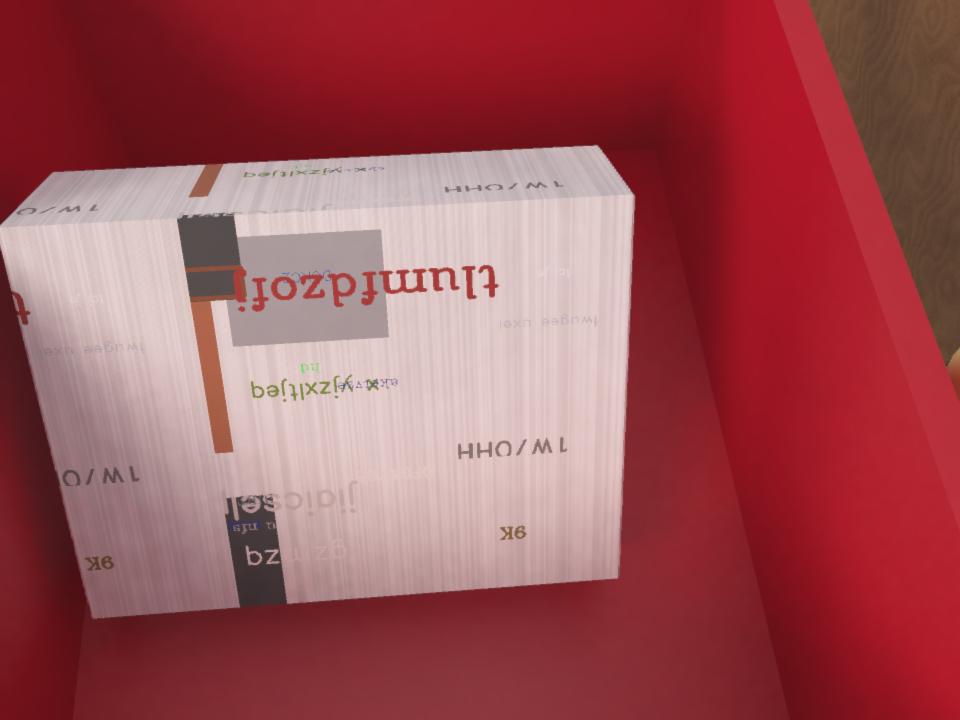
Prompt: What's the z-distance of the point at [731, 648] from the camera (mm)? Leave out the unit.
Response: 420

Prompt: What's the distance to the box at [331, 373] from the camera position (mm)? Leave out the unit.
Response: 352

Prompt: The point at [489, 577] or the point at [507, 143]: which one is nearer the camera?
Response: point at [489, 577]

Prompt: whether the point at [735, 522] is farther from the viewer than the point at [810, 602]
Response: Yes

